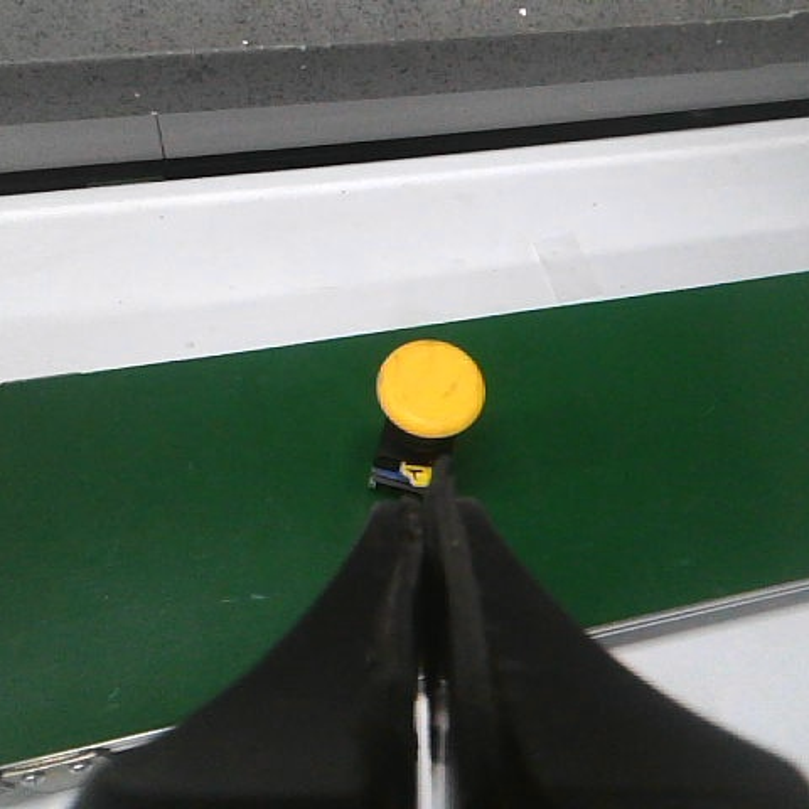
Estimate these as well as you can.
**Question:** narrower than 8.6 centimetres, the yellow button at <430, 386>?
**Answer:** Yes

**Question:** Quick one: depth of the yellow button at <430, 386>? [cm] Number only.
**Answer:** 29.9

